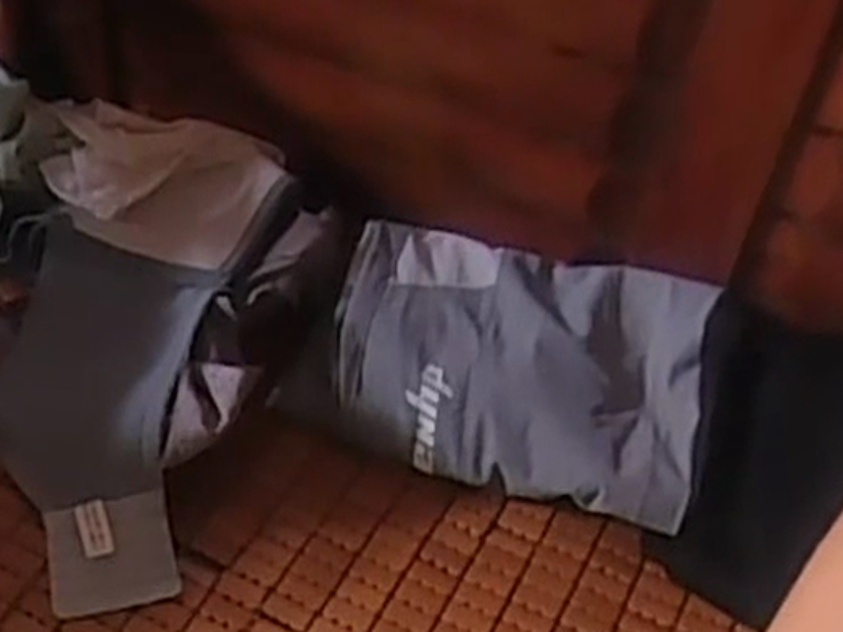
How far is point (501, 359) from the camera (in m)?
0.72
